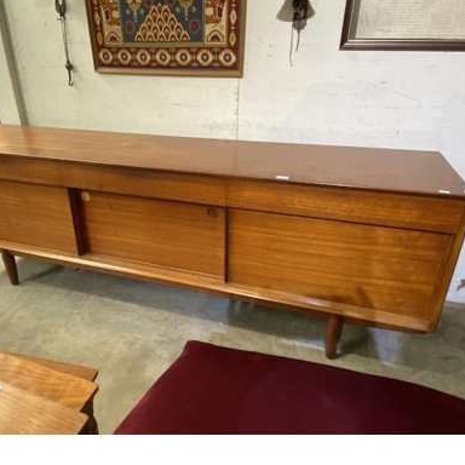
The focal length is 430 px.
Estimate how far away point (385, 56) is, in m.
1.73
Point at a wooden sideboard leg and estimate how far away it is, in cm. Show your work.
Pixel: (333, 334)
Endpoints: (329, 359), (336, 314)
Apparent size = √((336 − 329)² + (359 − 314)²) = 46 px
Actual size ≈ 16.9 cm
Distance from the camera = focal length × actual size ÷ apparent size = 430 × 16.9 ÷ 46 = 158.0 cm
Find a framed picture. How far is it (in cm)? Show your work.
Pixel: (167, 27)
Endpoints: (89, 23), (244, 30)
Apparent size = √((244 − 89)² + (30 − 23)²) = 155 px
Actual size ≈ 70.0 cm
Distance from the camera = focal length × actual size ÷ apparent size = 430 × 70.0 ÷ 155 = 194.2 cm
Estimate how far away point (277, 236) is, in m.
1.50
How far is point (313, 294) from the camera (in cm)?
153.4
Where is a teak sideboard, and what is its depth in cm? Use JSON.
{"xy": [217, 217], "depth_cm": 154.6}
